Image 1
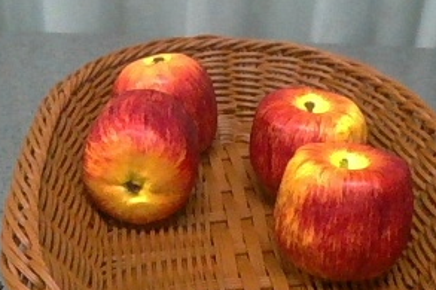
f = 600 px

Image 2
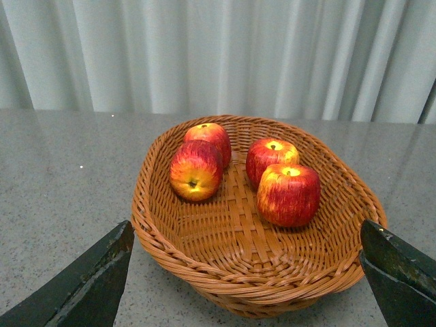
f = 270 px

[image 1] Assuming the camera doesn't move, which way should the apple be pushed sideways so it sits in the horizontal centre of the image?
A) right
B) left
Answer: B)
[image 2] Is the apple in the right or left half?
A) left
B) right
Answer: B)
